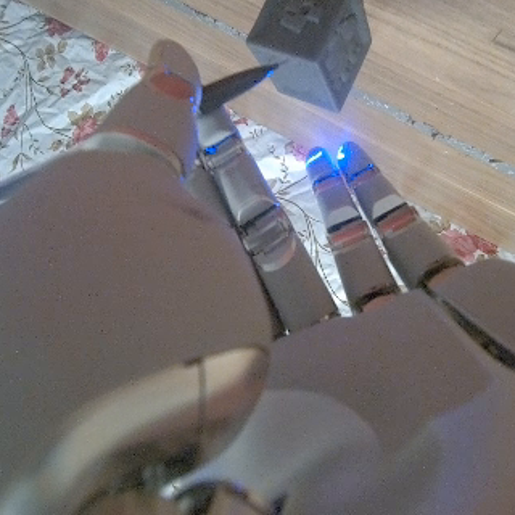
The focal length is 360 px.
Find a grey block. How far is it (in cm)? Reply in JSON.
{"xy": [309, 37], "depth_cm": 21.2}
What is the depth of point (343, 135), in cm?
45.9
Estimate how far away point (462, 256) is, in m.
0.577
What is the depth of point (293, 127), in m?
0.531
